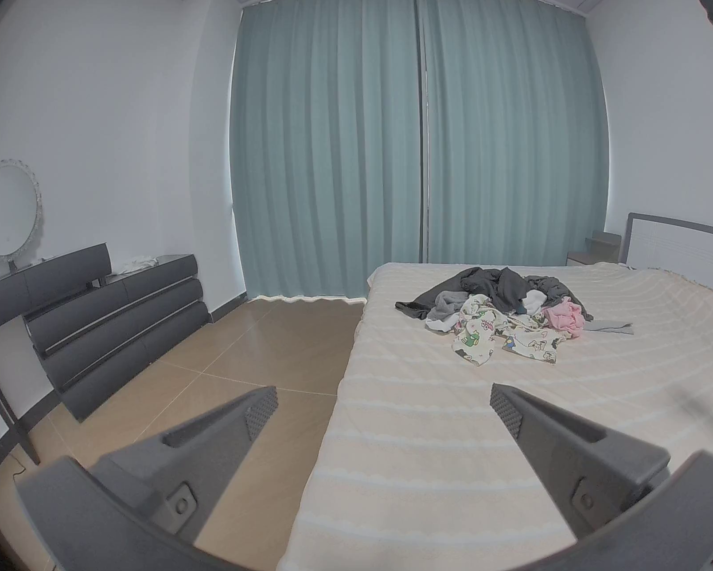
[request] Judging from the image, how far is the surface at (350, 206) from the surface at (441, 347)?
[reply] roughly 1.37 m
[request] Need depth of the surface at (317, 163) from the camera.
[reply] roughly 1.62 m
[request] which is nearer, the surface at (441, 347) or the surface at (350, 206)
[reply] the surface at (441, 347)
[request] Can you estimate how far the surface at (533, 134) is from the surface at (317, 163)?
[reply] roughly 1.70 m
[request] Let me know the depth of the surface at (341, 144).
[reply] roughly 1.54 m
[request] Distance of the surface at (533, 134) from the lens?
[reply] roughly 1.22 m
